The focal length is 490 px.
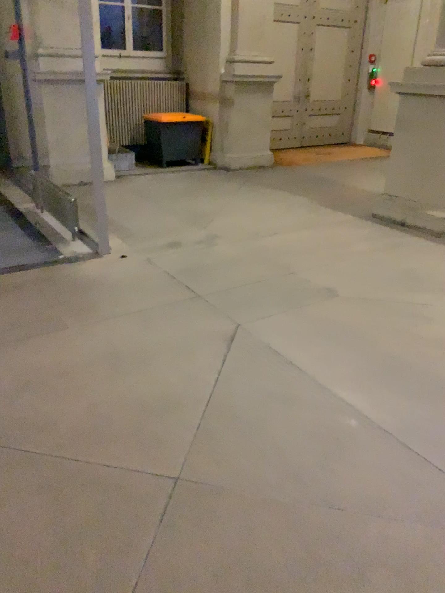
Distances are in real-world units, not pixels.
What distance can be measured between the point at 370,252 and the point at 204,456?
277cm

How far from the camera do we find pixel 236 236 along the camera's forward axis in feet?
14.7

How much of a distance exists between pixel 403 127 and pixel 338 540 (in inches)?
167

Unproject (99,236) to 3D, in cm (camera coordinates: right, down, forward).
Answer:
(-97, -43, 395)

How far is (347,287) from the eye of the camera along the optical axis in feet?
11.5

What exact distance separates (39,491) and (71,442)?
0.84ft

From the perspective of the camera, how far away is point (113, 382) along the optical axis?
7.83ft

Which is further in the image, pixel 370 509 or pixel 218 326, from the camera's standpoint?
pixel 218 326

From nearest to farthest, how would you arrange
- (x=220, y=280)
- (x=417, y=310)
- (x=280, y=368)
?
(x=280, y=368) → (x=417, y=310) → (x=220, y=280)

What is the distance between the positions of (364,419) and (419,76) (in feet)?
12.3

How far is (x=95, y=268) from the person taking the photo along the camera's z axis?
3.72 m

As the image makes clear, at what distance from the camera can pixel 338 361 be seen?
2.61 meters

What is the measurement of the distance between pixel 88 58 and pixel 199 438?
8.89 feet

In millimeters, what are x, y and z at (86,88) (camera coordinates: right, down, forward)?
(-962, -1432, 3502)

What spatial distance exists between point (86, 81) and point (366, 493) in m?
3.15

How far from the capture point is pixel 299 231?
4637 mm

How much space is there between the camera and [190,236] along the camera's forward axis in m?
4.44

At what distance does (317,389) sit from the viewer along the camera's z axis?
2379mm

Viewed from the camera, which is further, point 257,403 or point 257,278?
point 257,278

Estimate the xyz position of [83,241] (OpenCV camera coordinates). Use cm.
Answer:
(-119, -42, 427)

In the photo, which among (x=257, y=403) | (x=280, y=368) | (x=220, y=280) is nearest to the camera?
(x=257, y=403)

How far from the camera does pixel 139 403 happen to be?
7.37 ft

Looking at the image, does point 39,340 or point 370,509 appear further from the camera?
point 39,340
